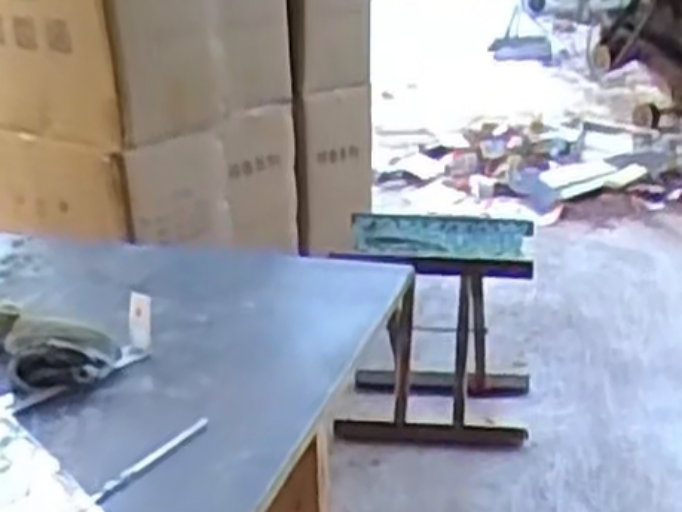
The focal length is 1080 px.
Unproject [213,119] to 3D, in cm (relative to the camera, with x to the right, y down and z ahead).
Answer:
(-23.8, -25.5, 209.1)

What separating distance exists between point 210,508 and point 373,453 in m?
0.949

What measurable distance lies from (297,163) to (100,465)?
166.5 centimetres

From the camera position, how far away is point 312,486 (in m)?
1.073

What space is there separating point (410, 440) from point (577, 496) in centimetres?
27.0

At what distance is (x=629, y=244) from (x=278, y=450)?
185.4cm

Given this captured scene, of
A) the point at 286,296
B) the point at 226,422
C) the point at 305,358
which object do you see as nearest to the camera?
the point at 226,422

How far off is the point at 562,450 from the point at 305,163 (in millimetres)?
994

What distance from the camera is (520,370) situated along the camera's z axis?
187.5 centimetres

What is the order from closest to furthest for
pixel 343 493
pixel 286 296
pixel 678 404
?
pixel 286 296 → pixel 343 493 → pixel 678 404

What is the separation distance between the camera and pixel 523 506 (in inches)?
58.61

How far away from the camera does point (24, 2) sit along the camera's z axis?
2.048 meters

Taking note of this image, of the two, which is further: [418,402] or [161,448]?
[418,402]

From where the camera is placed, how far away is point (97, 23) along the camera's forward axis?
6.337ft

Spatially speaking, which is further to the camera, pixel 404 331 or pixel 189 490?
pixel 404 331

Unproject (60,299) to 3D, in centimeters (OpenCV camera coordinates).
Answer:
(-26.8, 4.2, 106.1)

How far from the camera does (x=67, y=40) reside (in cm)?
198.1

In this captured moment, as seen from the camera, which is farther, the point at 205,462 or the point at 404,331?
the point at 404,331

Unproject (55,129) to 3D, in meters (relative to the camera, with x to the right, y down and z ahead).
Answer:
(-0.520, -0.228, 2.057)

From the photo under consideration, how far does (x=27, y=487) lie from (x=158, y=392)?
171 mm

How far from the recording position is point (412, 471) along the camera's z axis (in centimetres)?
156.1

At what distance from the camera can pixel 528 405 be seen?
175.9 centimetres

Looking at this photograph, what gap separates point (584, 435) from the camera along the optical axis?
1.647 meters
